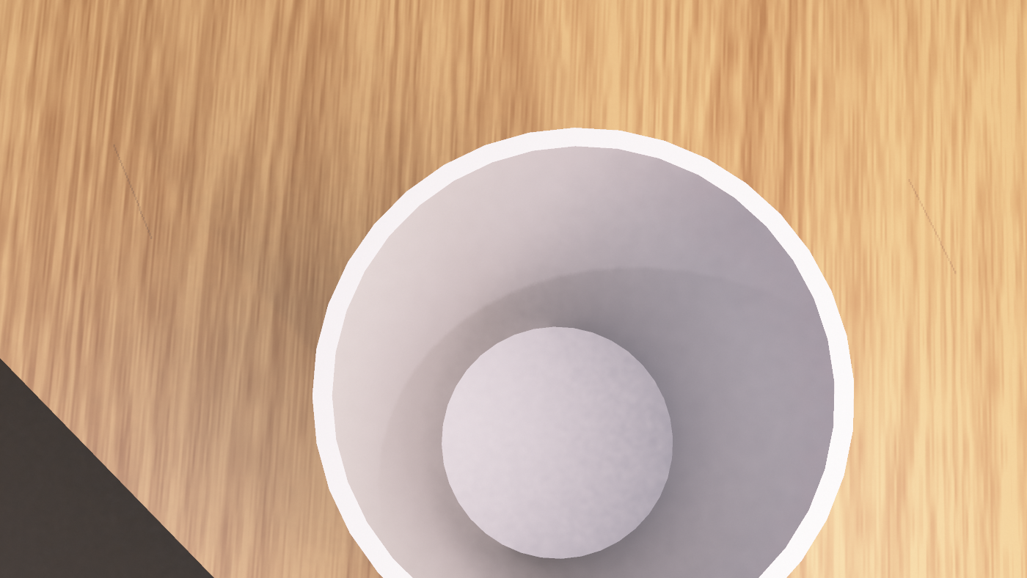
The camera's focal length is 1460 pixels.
Prompt: Depth to the cup near (583, 371), please.
Response: 33.2 cm.

Prompt: In this picture, how far from the camera is point (641, 125)?
Response: 34.6 cm.

Prompt: camera to point (15, 59) distance pls
Response: 34.8 cm.

Prompt: Where along the depth axis is point (461, 485), counting from the camera?
Response: 32.7 cm.

Prompt: Less than 60 cm from the camera: is that where point (612, 403) is? Answer yes or no.
Response: Yes.

